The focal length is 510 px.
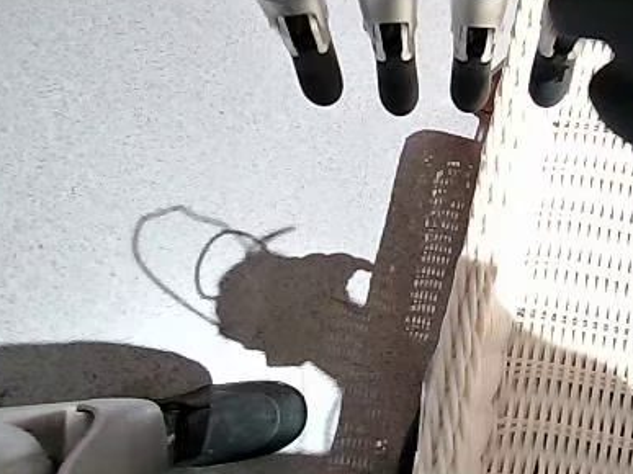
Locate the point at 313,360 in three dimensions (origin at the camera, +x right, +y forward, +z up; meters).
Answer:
(-0.003, 0.514, -0.123)

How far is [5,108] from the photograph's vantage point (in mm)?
536

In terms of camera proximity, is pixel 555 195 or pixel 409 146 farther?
pixel 409 146

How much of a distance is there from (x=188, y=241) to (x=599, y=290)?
396 mm

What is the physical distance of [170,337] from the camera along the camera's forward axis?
19.99 inches

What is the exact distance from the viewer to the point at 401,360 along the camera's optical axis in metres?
0.519

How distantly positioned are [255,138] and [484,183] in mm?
392

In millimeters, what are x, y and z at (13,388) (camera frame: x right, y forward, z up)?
(-253, 487, -129)

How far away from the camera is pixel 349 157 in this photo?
563mm

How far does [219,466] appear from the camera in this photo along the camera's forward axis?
492mm

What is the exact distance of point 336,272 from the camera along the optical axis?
1.748 ft

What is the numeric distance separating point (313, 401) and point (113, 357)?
0.604 ft

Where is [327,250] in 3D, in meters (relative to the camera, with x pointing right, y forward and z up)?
(0.012, 0.537, -0.015)

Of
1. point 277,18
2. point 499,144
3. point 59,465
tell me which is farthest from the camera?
point 59,465

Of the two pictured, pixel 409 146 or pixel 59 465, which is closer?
pixel 59 465

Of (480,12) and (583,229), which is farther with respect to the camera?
(583,229)

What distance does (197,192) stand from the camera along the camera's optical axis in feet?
1.760

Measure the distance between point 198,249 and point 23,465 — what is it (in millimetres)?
292

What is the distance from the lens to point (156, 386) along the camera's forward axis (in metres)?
0.499

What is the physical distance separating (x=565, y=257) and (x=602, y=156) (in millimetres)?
58

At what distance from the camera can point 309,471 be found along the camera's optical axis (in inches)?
19.44

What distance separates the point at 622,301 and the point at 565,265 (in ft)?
0.102

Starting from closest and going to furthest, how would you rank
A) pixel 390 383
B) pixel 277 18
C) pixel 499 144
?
pixel 277 18 < pixel 499 144 < pixel 390 383
